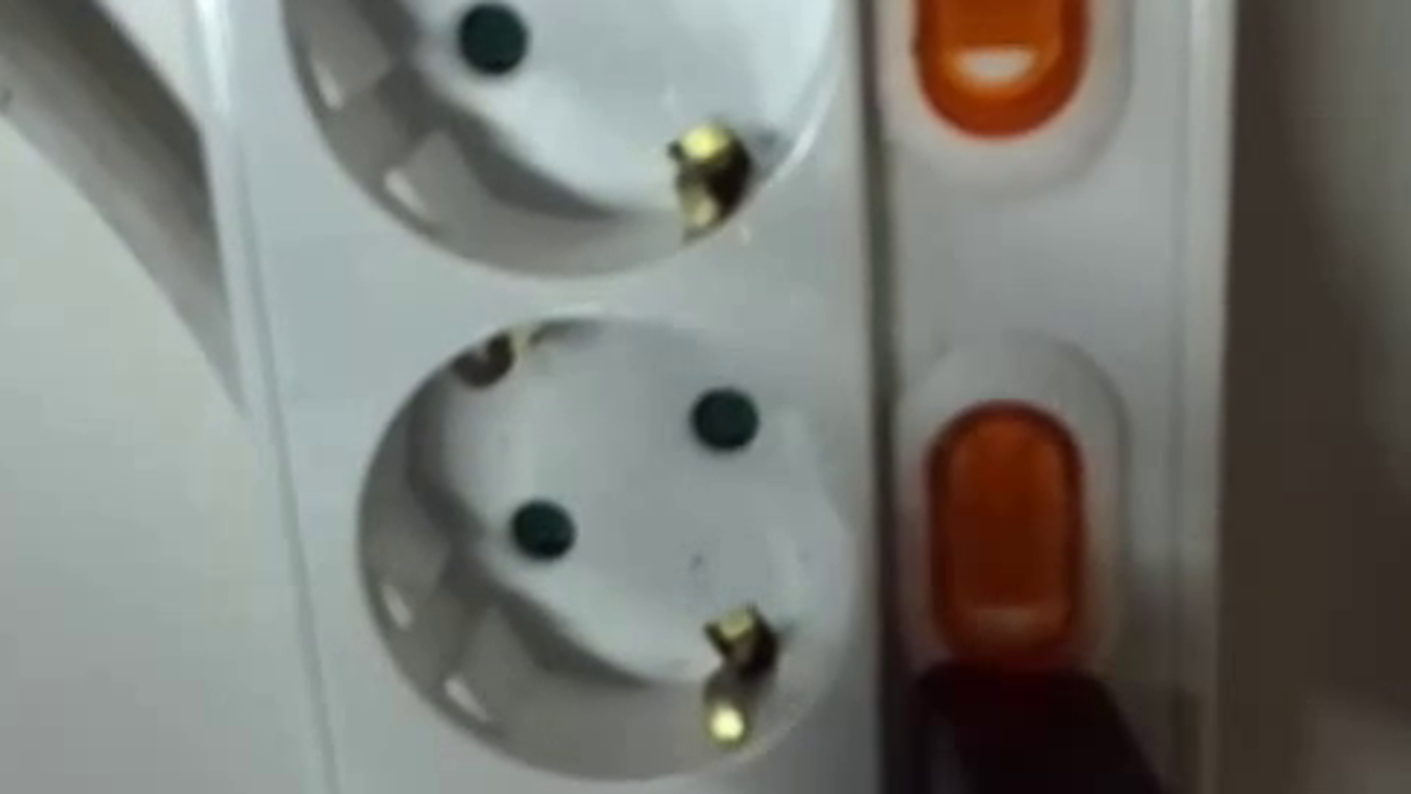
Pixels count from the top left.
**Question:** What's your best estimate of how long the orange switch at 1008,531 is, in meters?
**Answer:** I'd put the orange switch at 1008,531 at 0.021 m.

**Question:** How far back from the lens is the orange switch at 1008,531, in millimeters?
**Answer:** It's about 165 mm away.

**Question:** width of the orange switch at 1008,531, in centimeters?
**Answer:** Around 1.2 cm, I'd say.

